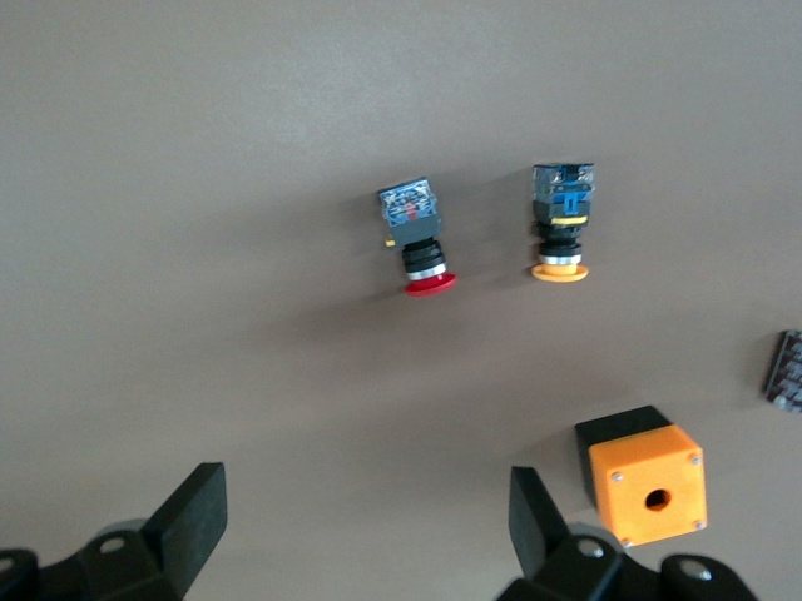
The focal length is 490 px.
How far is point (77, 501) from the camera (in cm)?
41.0
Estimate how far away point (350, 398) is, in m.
0.394
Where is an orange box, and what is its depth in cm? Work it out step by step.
Location: (645, 481)
Opposite edges: (632, 409), (658, 540)
Span in pixels = sqrt((658 - 632)**2 + (540 - 409)**2) = 134 px
Real span ~ 10.2 cm
Depth = focal length * real span / span in pixels = 490 * 10.2 / 134 = 37.3 cm
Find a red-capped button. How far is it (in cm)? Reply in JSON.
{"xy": [420, 244], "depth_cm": 33.6}
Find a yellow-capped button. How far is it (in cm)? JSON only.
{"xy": [562, 222], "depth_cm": 32.4}
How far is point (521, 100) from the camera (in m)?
0.329
